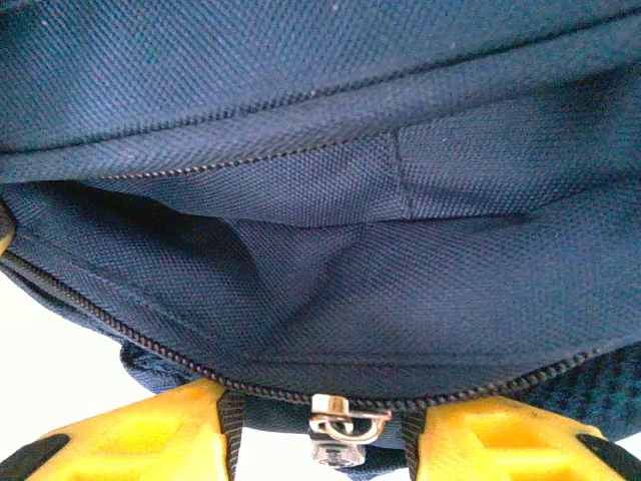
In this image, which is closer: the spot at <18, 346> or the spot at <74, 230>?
spot at <74, 230>
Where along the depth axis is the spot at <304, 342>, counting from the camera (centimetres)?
7.5
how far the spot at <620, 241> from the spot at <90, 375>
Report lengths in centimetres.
17.9
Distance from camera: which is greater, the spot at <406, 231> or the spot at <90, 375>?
spot at <90, 375>
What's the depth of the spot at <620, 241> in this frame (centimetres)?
6.2
